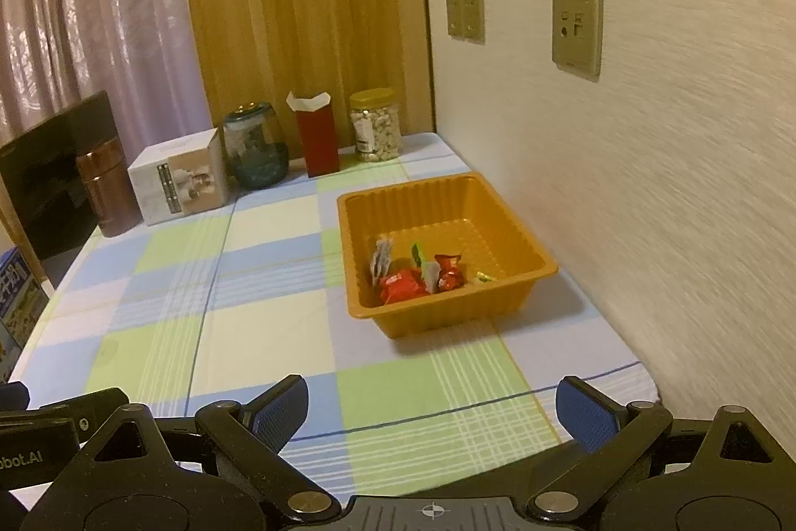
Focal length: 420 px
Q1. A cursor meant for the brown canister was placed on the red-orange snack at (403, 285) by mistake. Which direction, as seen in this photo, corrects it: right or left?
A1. left

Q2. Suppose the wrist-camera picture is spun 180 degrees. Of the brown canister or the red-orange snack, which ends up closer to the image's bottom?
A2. the brown canister

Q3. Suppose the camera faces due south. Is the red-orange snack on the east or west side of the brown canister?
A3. west

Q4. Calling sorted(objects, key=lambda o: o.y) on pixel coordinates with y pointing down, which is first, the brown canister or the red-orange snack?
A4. the brown canister

